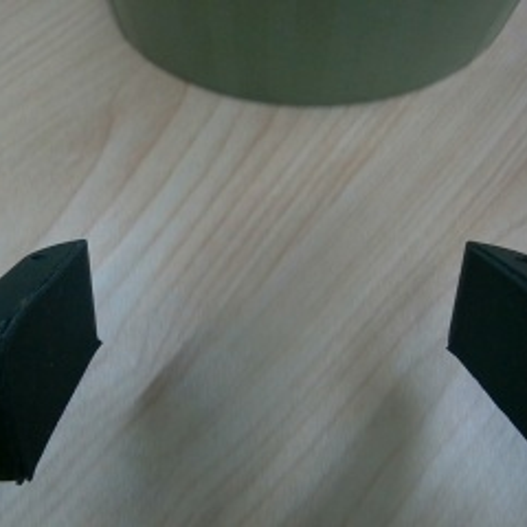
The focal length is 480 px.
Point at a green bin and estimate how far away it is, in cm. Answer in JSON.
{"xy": [312, 49], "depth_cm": 14.0}
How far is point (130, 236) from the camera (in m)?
0.139
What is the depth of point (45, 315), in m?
0.078
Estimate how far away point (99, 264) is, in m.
0.135
